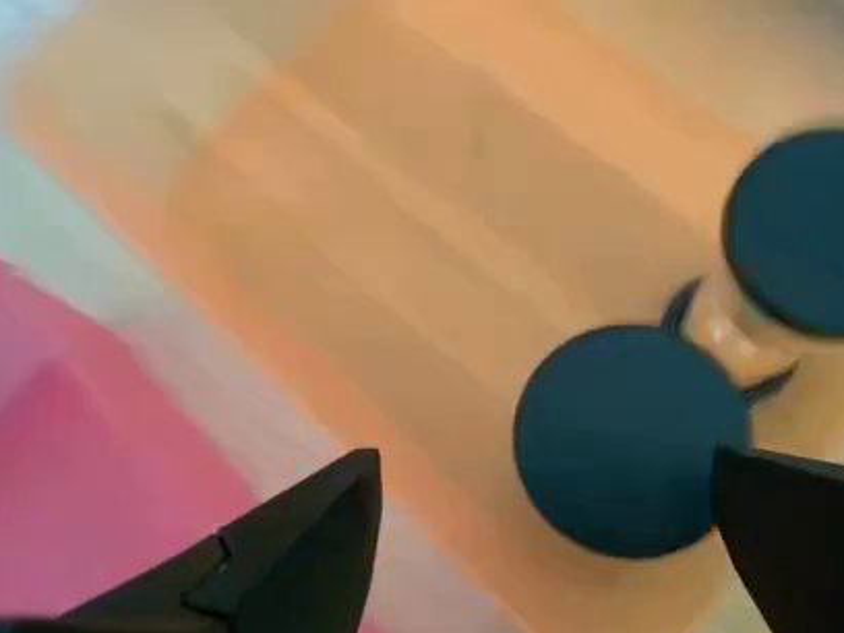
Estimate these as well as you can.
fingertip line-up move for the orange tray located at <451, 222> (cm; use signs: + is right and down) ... (-2.7, -1.8)
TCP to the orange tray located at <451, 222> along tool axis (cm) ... 16.2
